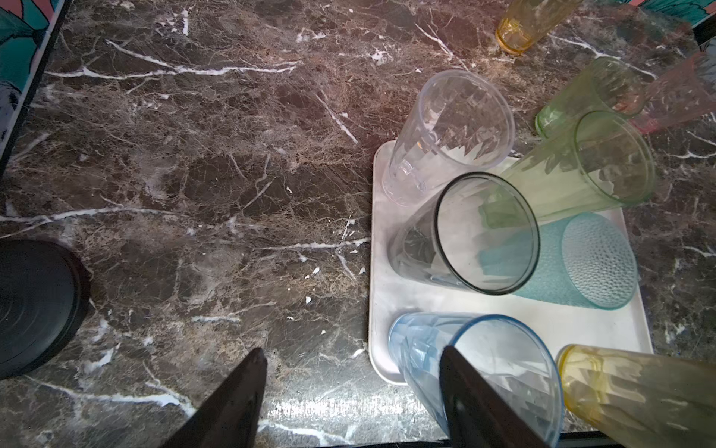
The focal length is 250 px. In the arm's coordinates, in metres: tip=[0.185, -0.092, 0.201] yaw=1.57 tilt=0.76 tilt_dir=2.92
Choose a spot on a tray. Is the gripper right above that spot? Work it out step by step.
Tray: pixel (563, 324)
Going straight down, the gripper lands at: (316, 314)
Error right in the picture ≈ 0.322 m
Error up in the picture ≈ -0.016 m
Picture right, in the arm's axes = (cos(yaw), sin(yaw)) = (cos(1.57), sin(1.57)) = (0.001, 1.000)
Picture up, in the arm's axes = (-sin(yaw), cos(yaw)) = (-1.000, 0.001)
Move = error right × picture right + error up × picture up = 0.322 × (0.001, 1.000) + (-0.016) × (-1.000, 0.001) = (0.016, 0.322) m
New position = tip + move = (0.185, -0.092) + (0.016, 0.322) = (0.201, 0.230) m
Distance to move = √(0.016² + 0.322²) = 0.322 m
Lined up (within 0.02 m)? 0.322 ≥ 0.02, so no
